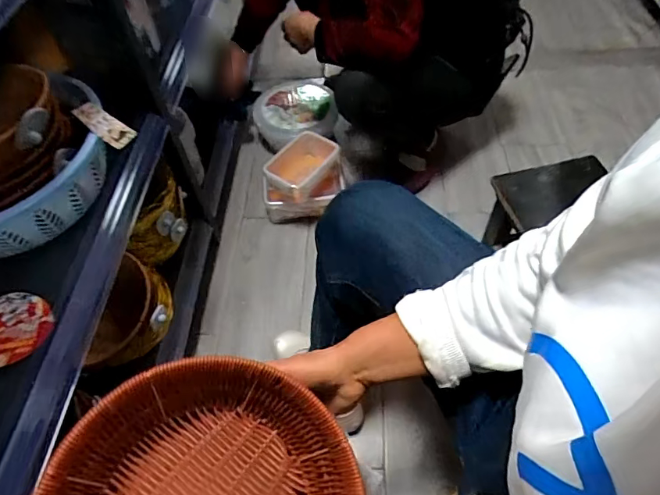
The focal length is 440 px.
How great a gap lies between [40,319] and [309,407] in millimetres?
362

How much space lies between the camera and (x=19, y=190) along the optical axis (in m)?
0.524

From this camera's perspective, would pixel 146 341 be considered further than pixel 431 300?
Yes

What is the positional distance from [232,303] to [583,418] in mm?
843

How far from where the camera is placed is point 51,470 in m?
0.317

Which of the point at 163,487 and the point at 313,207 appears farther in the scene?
the point at 313,207

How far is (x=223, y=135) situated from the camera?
1.227 m

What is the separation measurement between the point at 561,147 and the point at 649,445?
1.287 meters

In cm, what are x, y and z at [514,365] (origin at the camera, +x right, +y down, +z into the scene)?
(15.9, 10.2, 39.0)

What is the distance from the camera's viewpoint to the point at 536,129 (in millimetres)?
1316

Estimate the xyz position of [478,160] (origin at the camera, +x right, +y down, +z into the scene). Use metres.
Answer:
(0.398, -0.235, 1.210)

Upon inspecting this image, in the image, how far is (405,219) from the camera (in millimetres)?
519

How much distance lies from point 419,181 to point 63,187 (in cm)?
88.7

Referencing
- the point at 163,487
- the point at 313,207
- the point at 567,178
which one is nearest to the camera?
the point at 163,487

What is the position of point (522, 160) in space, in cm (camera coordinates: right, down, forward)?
(54.0, -24.5, 126.6)

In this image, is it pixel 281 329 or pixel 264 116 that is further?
pixel 264 116

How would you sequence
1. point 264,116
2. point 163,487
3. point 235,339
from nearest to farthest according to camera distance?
point 163,487 < point 235,339 < point 264,116

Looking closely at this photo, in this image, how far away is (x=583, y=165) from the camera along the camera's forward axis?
0.836 meters

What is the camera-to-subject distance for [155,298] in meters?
0.783

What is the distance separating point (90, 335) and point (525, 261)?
0.697 m

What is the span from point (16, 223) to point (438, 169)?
3.303 feet

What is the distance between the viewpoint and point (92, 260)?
72.8 centimetres

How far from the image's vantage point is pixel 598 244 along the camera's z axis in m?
0.244
